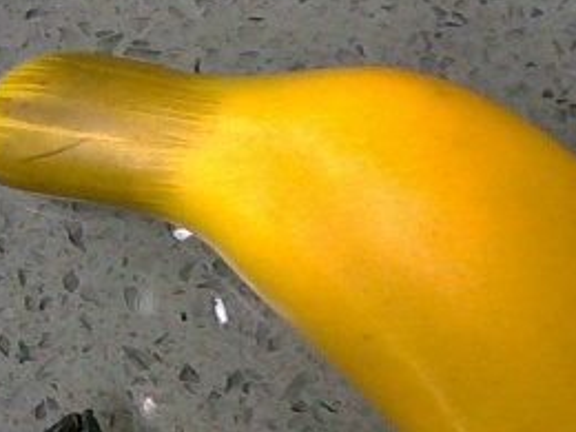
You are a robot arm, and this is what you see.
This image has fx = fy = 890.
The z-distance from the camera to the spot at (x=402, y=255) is 9 cm.
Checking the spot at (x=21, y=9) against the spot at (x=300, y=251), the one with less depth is the spot at (x=300, y=251).
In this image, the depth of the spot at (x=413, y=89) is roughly 9 cm.
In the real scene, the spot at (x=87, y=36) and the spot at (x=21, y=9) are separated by 1 cm, point to point.
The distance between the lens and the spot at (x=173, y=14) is 12 cm.
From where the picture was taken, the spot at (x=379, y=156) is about 9 cm away.
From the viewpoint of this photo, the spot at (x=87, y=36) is 12 cm away.
